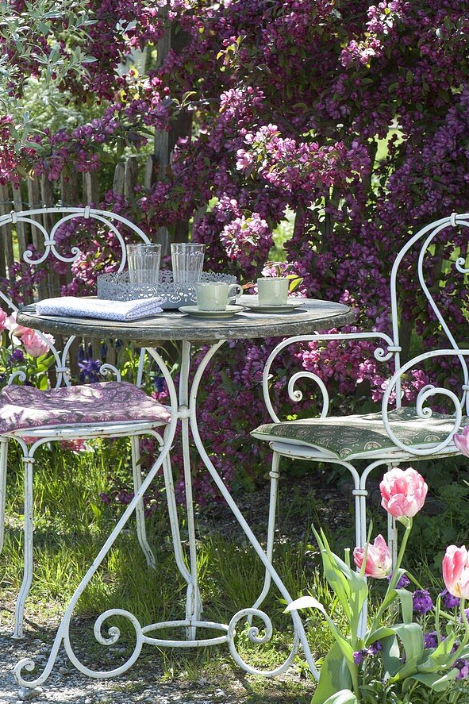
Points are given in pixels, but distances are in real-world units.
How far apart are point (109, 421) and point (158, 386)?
2187 mm

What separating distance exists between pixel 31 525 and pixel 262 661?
72 centimetres

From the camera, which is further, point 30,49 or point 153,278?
point 30,49

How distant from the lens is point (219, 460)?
22.1ft

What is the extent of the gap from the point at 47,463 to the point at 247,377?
1432mm

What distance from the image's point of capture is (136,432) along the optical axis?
17.3 feet

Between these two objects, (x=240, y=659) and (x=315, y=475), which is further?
(x=315, y=475)

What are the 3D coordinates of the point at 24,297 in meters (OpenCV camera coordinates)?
(-0.83, -0.22, 8.00)

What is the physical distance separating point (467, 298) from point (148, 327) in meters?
2.35

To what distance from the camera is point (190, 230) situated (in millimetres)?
8078

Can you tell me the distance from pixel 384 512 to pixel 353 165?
1.37 metres

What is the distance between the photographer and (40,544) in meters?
6.64

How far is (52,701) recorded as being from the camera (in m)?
4.82

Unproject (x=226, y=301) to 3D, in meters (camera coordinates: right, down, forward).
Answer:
(-0.02, -0.12, 4.85)

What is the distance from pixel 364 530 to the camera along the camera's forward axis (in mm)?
4700

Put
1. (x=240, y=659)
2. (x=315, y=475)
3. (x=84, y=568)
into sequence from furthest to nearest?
(x=315, y=475) > (x=84, y=568) > (x=240, y=659)

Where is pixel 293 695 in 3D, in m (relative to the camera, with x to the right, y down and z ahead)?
(0.14, 0.82, 4.85)

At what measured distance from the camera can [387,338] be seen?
5.68 metres

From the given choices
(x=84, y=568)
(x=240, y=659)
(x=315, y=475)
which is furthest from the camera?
(x=315, y=475)

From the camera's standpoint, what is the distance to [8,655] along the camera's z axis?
5.31 metres

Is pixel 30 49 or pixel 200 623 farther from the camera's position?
pixel 30 49

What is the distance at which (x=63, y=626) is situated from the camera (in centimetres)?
498

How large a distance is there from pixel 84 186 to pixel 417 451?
3.38m
